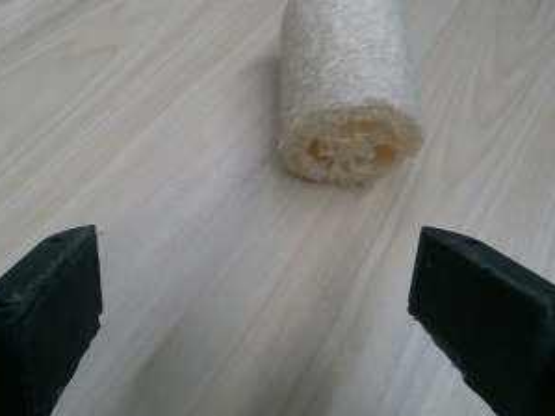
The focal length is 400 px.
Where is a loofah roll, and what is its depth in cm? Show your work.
Position in the image: (349, 91)
Opposite edges: (281, 93), (416, 93)
Span in the image = 416 - 281 = 135 px
Real span: about 4.5 cm
Depth = focal length * real span / span in the image = 400 * 4.5 / 135 = 13.3 cm
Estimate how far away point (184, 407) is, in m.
0.12
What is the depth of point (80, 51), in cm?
19.9
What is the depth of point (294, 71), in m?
0.14
